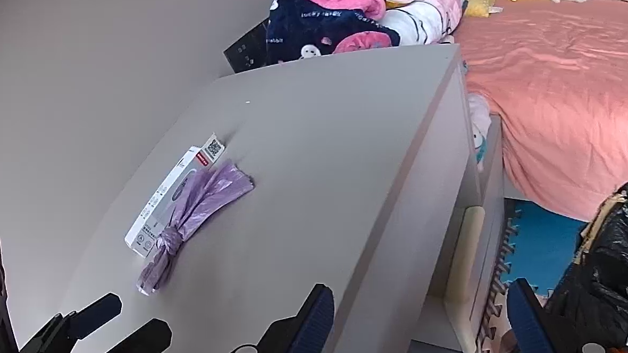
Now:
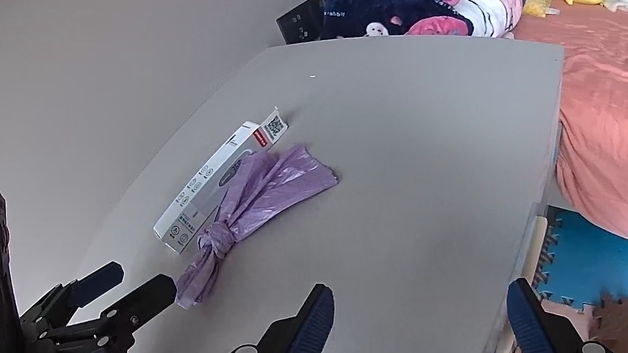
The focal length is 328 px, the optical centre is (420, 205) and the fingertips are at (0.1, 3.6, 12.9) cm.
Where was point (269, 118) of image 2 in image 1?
[208, 142]
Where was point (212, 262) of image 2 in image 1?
[165, 257]
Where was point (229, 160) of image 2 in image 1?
[179, 179]
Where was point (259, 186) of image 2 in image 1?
[199, 196]
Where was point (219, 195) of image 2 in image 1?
[172, 207]
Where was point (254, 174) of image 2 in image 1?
[195, 187]
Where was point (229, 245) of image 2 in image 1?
[179, 244]
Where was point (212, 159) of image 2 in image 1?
[166, 180]
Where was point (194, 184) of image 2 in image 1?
[153, 201]
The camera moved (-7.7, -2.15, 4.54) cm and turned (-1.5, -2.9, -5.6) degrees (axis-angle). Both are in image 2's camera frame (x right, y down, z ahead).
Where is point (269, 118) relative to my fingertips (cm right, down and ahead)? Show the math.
Same point in image 1: (208, 142)
Lens distortion: too large to triangulate
Depth by eye ≈ 28.3 cm
Right of the camera ≈ -14.5 cm
Down from the camera ≈ -8.3 cm
From the fingertips = (right, down, depth) − fingertips = (-14.5, -8.3, 28.3) − (0.1, 3.6, 12.9) = (-14.6, -11.9, 15.4) cm
Would closing now pinch that exact spot? no
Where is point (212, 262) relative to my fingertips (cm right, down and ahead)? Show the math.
Same point in image 1: (165, 257)
Lens distortion: large, but it mostly cancels out here
With the camera's turn undone = (165, 257) rotated by (1.5, 2.9, 5.6) degrees = (188, 223)
Shift in y = 223 − 262 = -39 px
Pixels from centre = 223 − 205 = 18 px
Depth = (focal length × move down − pixels from centre × move ahead) / shift = (328 × (-2.15) − 18 × 4.54) / (-39) = (-705.2 − 81.72) / (-39) = -786.92 / (-39) = 20.2 cm
Right of the camera ≈ -15.2 cm
Down from the camera ≈ 4.1 cm
From the fingertips = (right, down, depth) − fingertips = (-15.2, 4.1, 20.2) − (0.1, 3.6, 12.9) = (-15.3, 0.5, 7.3) cm
Would closing now pinch that exact spot? no
